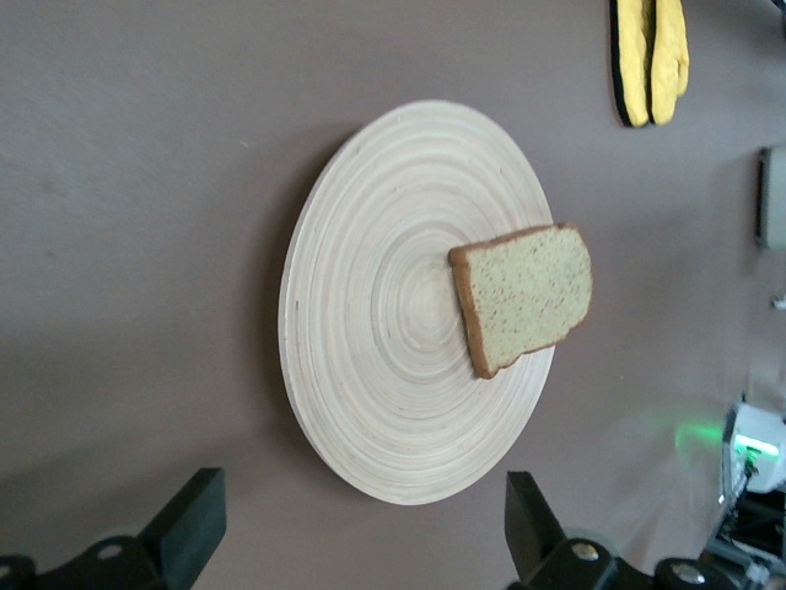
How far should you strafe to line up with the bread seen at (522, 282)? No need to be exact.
12 cm right.
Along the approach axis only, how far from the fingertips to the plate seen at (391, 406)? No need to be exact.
About 18 cm.
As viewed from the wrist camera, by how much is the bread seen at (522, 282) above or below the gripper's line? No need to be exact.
6 cm up.
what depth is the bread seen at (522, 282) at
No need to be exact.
About 41 cm.
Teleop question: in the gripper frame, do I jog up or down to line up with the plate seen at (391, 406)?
Down.
